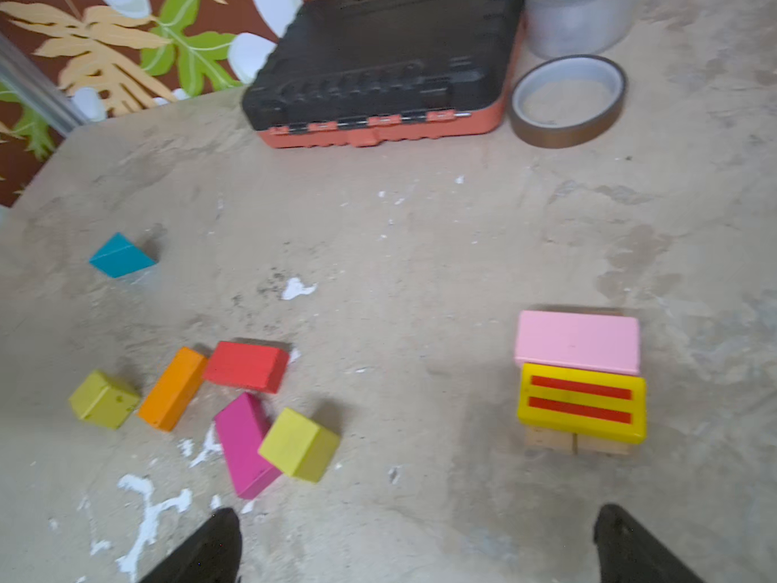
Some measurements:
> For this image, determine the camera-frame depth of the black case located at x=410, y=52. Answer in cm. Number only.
33.4
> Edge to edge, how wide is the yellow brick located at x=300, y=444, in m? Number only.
0.041
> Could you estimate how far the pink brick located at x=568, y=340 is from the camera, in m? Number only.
0.205
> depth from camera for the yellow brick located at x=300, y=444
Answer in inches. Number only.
8.8
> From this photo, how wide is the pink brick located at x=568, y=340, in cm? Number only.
2.9
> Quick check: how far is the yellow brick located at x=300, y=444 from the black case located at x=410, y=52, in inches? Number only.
12.2
